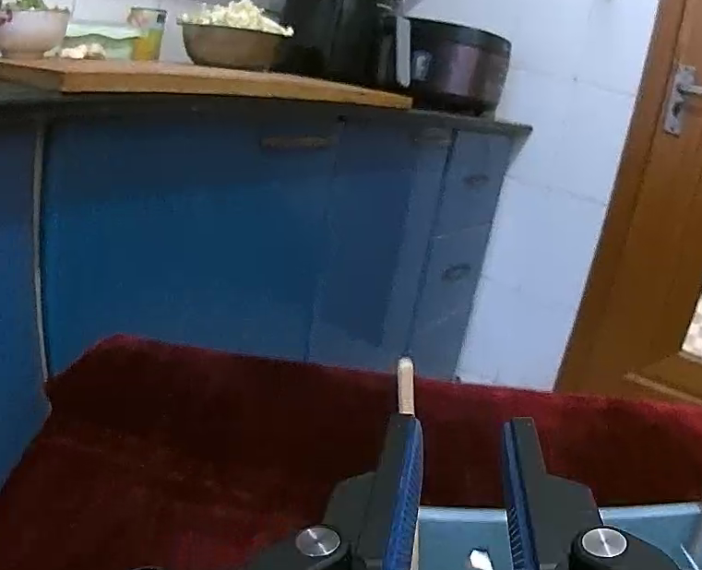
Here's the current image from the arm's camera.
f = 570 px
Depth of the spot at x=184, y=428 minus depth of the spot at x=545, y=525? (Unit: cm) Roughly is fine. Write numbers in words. Twenty-eight centimetres.
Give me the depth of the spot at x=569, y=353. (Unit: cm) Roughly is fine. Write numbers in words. One hundred forty-eight centimetres.
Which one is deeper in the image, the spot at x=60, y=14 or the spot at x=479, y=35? The spot at x=479, y=35.
